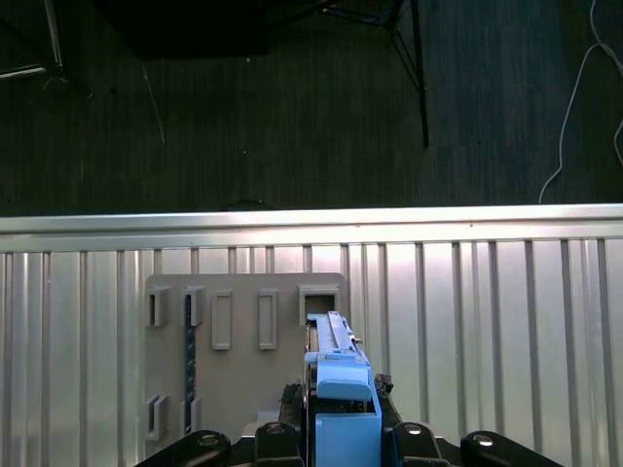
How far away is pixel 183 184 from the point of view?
3.968ft

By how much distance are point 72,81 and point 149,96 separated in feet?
0.769

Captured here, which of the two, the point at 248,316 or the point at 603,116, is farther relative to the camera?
the point at 603,116

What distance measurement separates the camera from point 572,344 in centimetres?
40.8

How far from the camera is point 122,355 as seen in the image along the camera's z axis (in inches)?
15.76

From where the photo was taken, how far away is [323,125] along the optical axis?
1.225m

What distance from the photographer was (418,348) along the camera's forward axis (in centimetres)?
40.6

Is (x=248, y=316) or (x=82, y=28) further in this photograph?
(x=82, y=28)

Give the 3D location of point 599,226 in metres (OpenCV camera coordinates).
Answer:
(0.312, -0.013, 0.413)

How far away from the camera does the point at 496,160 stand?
123.6cm

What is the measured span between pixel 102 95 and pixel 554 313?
1350 mm

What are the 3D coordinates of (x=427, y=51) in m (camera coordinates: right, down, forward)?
(0.381, -0.614, 1.255)

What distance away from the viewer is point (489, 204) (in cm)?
122.6

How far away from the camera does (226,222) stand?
40.9cm

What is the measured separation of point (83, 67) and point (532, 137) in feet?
4.847

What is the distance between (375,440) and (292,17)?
4.225ft

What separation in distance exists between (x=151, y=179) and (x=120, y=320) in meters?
0.905

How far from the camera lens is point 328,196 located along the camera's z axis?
1.214 m

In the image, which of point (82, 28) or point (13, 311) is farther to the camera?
point (82, 28)

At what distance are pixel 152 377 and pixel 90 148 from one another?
1.075 metres

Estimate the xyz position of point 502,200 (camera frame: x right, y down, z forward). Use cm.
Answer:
(61.3, -11.9, 122.8)
